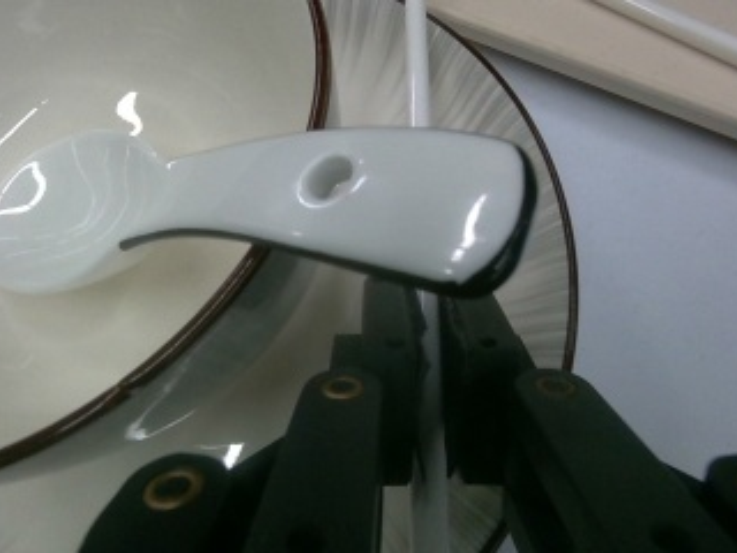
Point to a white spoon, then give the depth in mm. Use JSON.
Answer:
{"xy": [266, 197], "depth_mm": 59}

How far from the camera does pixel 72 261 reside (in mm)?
113

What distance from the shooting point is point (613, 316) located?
0.435ft

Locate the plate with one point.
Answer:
(546, 197)

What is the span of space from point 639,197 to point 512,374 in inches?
3.88

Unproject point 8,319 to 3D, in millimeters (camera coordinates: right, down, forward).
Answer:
(-83, 10, 115)

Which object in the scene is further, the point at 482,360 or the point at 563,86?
the point at 563,86

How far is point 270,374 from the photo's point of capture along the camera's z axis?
0.127m

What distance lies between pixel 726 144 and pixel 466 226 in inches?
5.71

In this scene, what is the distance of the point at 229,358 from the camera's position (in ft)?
0.249

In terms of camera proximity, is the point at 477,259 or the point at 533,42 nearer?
the point at 477,259

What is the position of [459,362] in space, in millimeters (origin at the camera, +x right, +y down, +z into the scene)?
(14, 13, 77)

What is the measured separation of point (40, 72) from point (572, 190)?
0.141 metres

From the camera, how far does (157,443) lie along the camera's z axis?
0.123 m

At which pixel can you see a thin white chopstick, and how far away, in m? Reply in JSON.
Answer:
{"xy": [418, 70], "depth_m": 0.134}

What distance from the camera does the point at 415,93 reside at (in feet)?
0.442

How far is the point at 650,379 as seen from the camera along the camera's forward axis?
0.126 metres

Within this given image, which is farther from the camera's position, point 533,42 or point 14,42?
point 533,42

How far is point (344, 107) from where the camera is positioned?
0.148m

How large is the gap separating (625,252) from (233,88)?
11.1cm
